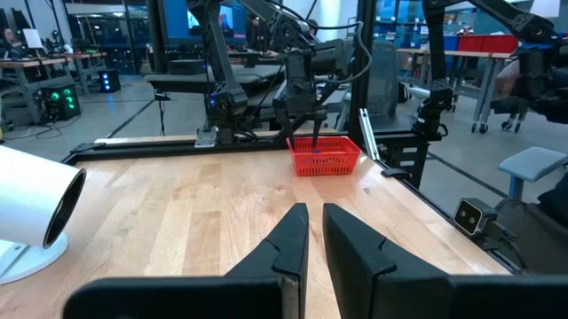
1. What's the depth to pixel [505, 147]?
About 291.2 cm
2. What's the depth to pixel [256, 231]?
About 44.0 cm
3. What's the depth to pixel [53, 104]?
About 346.8 cm
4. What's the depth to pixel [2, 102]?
About 331.9 cm
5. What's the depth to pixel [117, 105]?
About 437.7 cm
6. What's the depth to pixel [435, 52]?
About 75.6 cm
